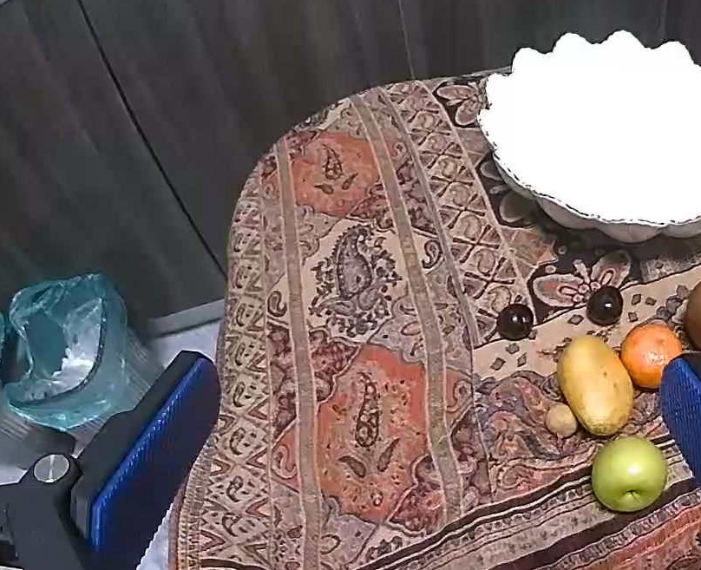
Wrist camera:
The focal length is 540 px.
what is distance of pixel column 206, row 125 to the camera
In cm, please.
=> 72 centimeters.
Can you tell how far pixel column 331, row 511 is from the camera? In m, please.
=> 0.34 meters.
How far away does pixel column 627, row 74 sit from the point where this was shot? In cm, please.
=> 49 centimeters.
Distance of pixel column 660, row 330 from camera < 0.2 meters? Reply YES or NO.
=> NO.
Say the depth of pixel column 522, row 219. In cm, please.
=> 46 centimeters.
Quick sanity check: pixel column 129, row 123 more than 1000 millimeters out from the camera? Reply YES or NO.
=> NO.
